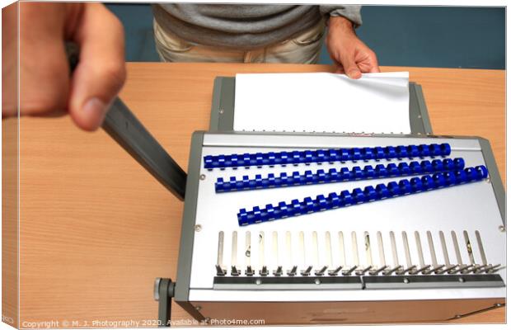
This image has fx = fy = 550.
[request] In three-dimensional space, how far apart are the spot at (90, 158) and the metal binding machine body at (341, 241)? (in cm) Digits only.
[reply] 40
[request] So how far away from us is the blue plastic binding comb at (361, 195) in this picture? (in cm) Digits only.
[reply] 68
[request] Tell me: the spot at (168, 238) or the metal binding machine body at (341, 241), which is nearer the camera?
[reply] metal binding machine body at (341, 241)
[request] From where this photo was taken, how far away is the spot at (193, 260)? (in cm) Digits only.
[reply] 64
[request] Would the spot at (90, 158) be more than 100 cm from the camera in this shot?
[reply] no
